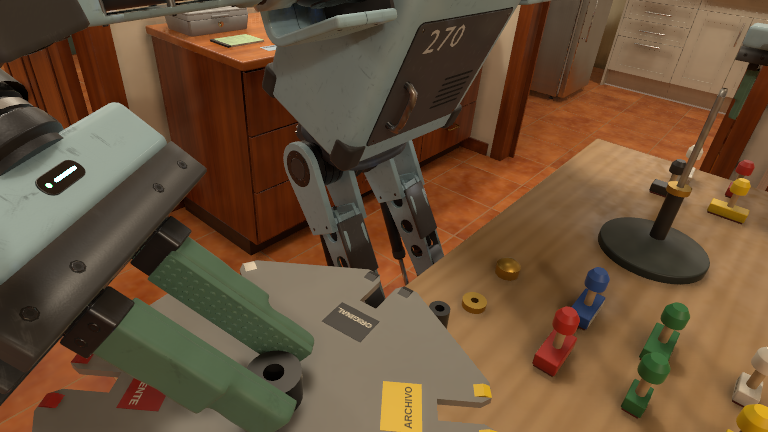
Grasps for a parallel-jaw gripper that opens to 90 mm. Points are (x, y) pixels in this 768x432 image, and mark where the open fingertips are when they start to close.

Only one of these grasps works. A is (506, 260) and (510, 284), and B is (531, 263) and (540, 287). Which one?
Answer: A

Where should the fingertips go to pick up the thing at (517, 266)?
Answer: [[480, 269], [533, 274]]

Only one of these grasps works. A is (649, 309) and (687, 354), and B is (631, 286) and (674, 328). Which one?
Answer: A

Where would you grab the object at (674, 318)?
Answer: [[649, 330], [686, 330]]

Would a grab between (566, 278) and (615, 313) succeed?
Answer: Yes

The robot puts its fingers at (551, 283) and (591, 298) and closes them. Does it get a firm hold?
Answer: No

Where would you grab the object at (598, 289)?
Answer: [[571, 285], [612, 302]]

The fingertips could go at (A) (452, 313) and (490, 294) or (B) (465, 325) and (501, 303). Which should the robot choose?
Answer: A

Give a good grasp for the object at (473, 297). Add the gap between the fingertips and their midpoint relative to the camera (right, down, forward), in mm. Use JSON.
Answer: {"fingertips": [[452, 299], [494, 310]], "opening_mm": 49, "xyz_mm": [103, 102, 552]}

